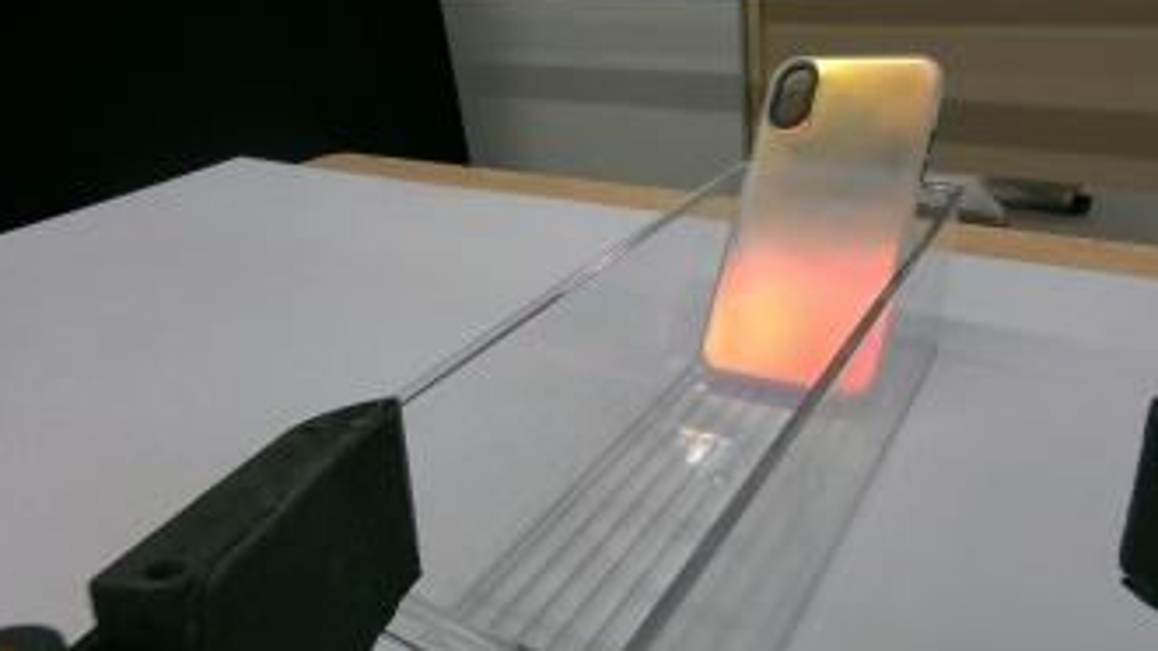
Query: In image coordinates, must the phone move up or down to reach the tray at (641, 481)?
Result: down
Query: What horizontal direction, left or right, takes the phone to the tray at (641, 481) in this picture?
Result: left
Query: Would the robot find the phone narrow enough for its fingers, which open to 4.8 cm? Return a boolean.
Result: false
